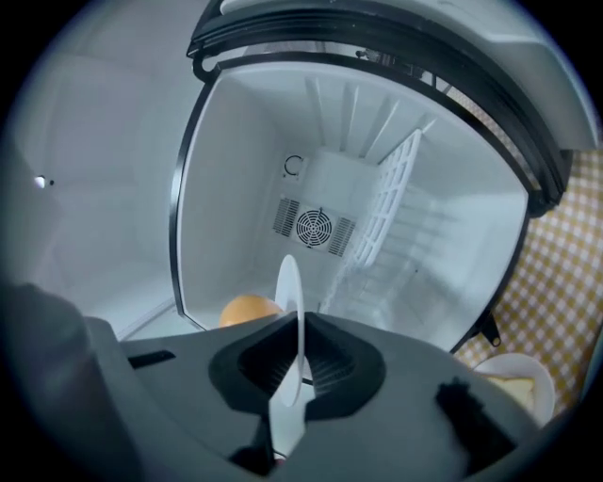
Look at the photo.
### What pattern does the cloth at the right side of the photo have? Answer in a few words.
A checked (gingham) pattern

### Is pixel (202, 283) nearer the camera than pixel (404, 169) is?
no

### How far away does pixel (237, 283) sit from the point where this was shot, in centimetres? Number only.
31.0

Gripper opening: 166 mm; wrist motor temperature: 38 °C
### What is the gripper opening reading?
The gripper opening reads 166 mm.

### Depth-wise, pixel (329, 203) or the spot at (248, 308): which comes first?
spot at (248, 308)

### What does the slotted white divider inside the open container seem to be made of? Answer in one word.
Plastic

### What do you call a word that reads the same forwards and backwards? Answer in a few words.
A palindrome

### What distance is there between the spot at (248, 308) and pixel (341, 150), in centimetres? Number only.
30.8

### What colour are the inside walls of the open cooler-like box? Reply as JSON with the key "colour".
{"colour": "white"}

